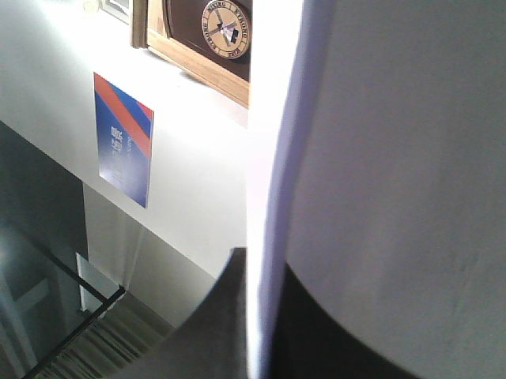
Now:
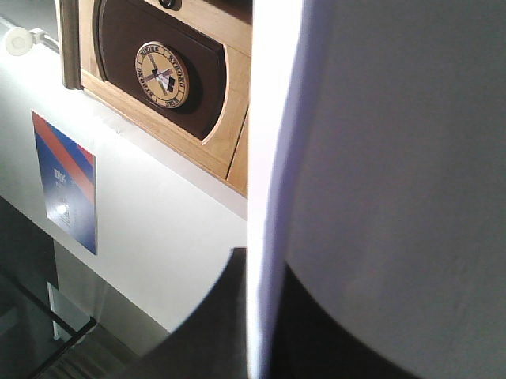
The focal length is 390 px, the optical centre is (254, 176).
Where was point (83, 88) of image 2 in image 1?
[148, 46]
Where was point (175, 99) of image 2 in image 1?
[237, 49]
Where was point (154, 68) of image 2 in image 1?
[220, 22]
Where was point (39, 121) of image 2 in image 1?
[100, 82]
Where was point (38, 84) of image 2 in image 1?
[102, 45]
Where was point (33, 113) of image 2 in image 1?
[95, 74]
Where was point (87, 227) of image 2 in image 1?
[139, 181]
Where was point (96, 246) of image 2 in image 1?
[146, 200]
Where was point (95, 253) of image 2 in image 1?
[145, 206]
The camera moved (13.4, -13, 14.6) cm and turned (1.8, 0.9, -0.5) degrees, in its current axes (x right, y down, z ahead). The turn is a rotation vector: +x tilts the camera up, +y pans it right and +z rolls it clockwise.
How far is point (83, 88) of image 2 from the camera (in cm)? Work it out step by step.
In image 1: (148, 46)
Lens distortion: small
Corrected for the turn = (148, 46) rotated by (-1.8, -0.9, 0.5) degrees = (144, 58)
Shift in x = 144 - 83 = 61 px
Pixels from centre = 144 - 254 = -110 px
Depth = (focal length * move right - pixels from centre * move ahead) / shift = (390 * 13.4 - (-110) * 14.6) / 61 = (5226 - (-1606)) / 61 = 6832 / 61 = 112.0 cm
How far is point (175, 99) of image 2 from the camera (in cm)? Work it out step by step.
In image 1: (237, 49)
Lens distortion: small
Corrected for the turn = (237, 49) rotated by (-1.8, -0.9, 0.5) degrees = (232, 62)
Shift in x = 232 - 175 = 57 px
Pixels from centre = 232 - 254 = -22 px
Depth = (focal length * move right - pixels from centre * move ahead) / shift = (390 * 13.4 - (-22) * 14.6) / 57 = (5226 - (-321.2)) / 57 = 5547.2 / 57 = 97.3 cm
